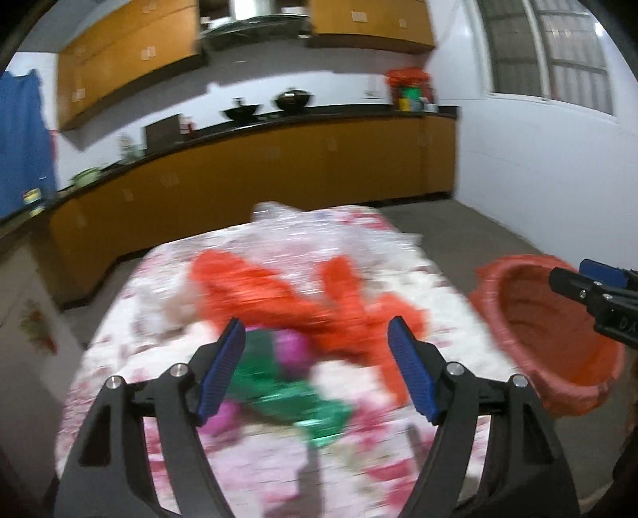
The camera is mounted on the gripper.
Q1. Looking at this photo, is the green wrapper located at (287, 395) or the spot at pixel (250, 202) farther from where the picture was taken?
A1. spot at pixel (250, 202)

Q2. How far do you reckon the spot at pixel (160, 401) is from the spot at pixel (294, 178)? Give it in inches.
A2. 65.7

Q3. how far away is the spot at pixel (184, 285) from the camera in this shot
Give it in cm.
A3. 27.0

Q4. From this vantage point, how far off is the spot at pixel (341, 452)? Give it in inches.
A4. 5.7

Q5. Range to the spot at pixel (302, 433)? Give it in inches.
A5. 6.3

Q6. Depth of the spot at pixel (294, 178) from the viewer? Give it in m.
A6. 1.605

